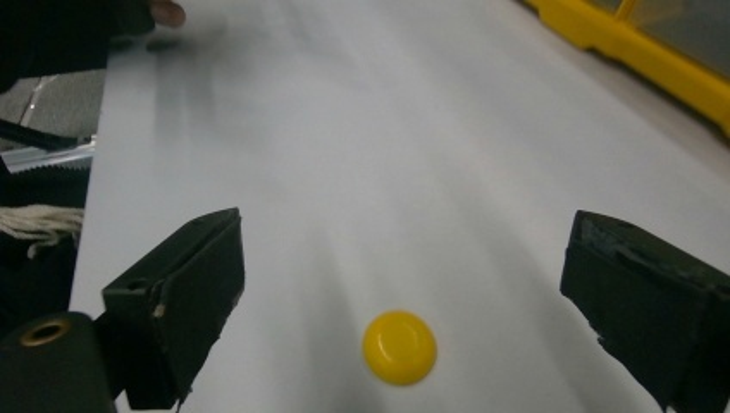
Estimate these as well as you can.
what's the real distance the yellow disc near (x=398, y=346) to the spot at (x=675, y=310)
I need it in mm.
~101 millimetres
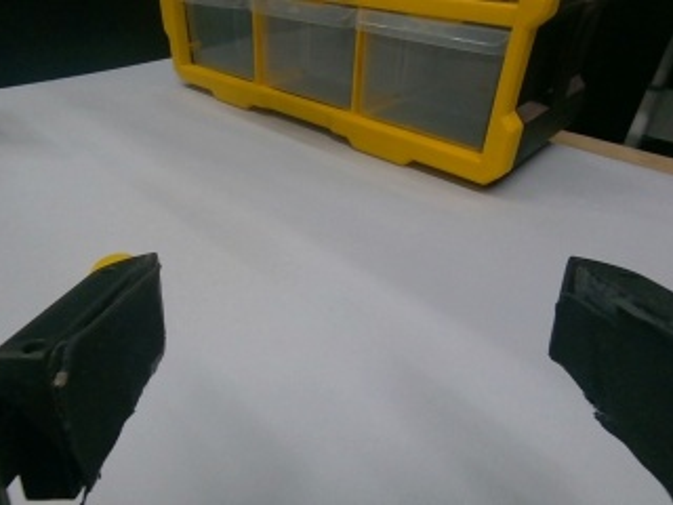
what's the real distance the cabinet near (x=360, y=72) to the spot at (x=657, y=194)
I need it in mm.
~238 millimetres
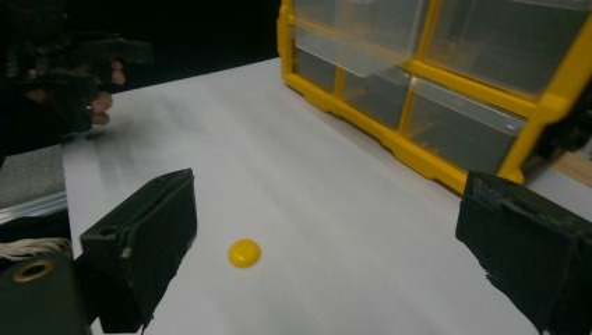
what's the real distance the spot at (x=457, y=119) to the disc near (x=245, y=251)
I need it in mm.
~247 millimetres
